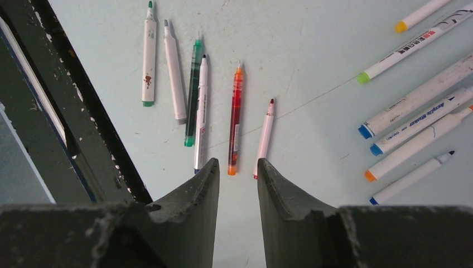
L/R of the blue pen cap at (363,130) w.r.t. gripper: right
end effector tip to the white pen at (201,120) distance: 12.4 cm
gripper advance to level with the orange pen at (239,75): 12.3 cm
